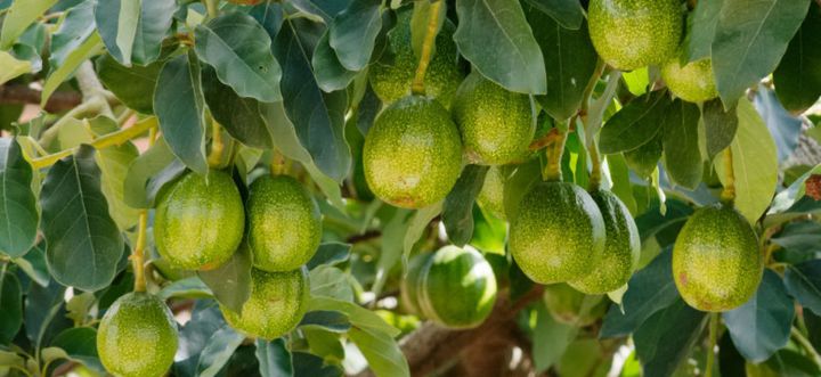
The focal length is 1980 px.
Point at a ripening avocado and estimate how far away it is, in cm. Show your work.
Position in the image: (413, 153)
Edge pixels: (403, 206), (422, 97)
Apparent span = sqrt((422 - 403)^2 + (206 - 97)^2) = 111 px
Actual span: about 9.0 cm
Depth = focal length * actual span / apparent span = 1980 * 9.0 / 111 = 160.5 cm
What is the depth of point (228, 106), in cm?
164.7
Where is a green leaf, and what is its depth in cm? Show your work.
Position in the image: (79, 223)
Edge pixels: (70, 157), (89, 289)
Apparent span = sqrt((89 - 70)^2 + (289 - 157)^2) = 133 px
Actual span: about 12.0 cm
Depth = focal length * actual span / apparent span = 1980 * 12.0 / 133 = 178.6 cm
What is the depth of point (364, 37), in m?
1.542
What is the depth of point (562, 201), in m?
1.719
